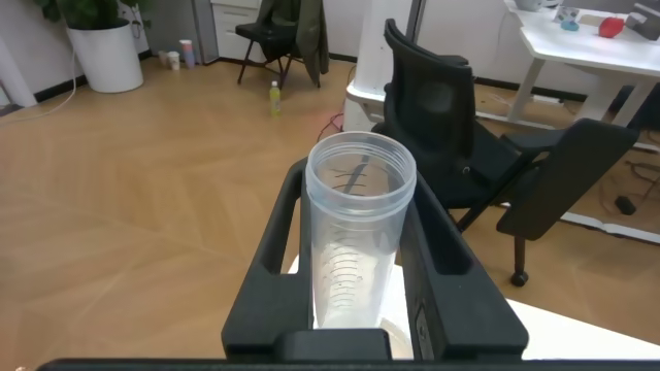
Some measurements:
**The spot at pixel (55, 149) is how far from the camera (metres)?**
Somewhere near 1.71 meters.

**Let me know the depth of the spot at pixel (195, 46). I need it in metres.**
It's 2.66 meters away.

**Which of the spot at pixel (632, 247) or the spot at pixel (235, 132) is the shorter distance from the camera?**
The closer one is the spot at pixel (632, 247).

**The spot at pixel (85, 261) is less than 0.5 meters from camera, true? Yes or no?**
no

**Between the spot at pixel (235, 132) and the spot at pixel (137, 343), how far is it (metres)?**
approx 1.23 meters

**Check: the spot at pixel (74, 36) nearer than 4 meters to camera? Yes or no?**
yes

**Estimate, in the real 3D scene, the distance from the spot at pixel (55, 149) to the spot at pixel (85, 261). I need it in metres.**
About 0.87 meters apart.

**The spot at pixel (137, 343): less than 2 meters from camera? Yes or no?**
yes

